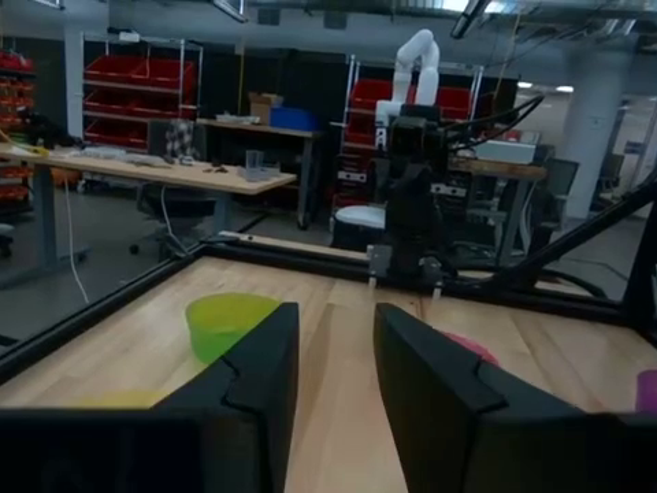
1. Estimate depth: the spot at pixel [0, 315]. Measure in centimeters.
233.3 cm
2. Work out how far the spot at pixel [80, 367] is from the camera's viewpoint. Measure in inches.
16.2 in
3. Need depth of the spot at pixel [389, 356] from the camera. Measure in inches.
3.6 in
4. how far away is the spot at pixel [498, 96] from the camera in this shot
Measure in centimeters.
441.7 cm
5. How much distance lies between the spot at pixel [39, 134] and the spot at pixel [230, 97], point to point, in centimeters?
251.4 cm
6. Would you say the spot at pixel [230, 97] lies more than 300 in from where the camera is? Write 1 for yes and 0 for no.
0
